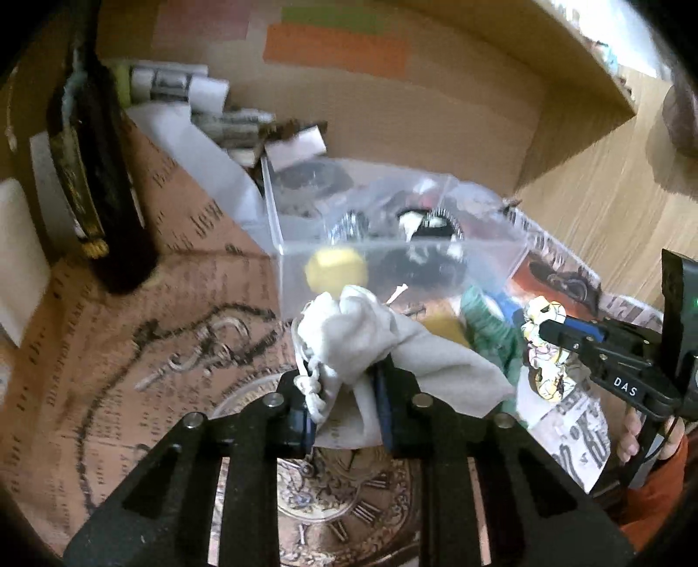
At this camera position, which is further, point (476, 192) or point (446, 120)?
point (476, 192)

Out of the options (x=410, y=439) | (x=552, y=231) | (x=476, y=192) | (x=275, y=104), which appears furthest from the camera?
(x=476, y=192)

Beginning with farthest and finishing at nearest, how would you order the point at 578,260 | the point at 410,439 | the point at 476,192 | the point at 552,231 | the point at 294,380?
the point at 476,192, the point at 552,231, the point at 578,260, the point at 294,380, the point at 410,439

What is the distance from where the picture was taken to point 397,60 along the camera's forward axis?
0.956 feet

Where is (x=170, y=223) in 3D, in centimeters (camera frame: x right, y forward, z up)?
(-17.1, 21.1, 5.6)

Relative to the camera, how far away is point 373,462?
0.422ft

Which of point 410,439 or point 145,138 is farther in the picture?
point 145,138

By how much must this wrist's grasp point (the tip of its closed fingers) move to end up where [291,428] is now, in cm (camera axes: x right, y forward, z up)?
(-1.7, -6.0, -0.9)

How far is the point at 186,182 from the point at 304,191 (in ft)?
0.49

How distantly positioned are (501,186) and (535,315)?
40.6 centimetres

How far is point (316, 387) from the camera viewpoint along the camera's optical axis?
0.08 metres

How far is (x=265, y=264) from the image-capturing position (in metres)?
0.24

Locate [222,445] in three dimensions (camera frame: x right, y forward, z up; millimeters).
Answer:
(-39, 64, -50)

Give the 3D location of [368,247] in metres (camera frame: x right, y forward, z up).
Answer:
(0.012, 0.167, 0.022)

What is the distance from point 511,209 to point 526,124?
192mm

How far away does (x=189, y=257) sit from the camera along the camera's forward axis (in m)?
0.23

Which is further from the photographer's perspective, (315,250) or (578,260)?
(578,260)

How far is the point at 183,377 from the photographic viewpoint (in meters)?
0.14

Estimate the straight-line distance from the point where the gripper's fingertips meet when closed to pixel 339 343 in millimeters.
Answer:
40

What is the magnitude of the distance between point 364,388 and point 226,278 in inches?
6.94

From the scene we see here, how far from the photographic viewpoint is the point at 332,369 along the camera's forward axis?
0.294 feet

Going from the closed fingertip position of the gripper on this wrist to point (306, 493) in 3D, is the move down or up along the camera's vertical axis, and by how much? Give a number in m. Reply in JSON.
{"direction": "down", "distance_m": 0.076}

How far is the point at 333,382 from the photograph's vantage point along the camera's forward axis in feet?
0.29

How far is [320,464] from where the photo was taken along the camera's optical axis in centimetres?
12.2

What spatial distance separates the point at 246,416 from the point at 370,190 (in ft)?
1.05

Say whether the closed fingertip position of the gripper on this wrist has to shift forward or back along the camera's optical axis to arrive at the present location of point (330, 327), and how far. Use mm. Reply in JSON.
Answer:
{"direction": "back", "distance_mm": 37}

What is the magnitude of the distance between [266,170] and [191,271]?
0.381 feet
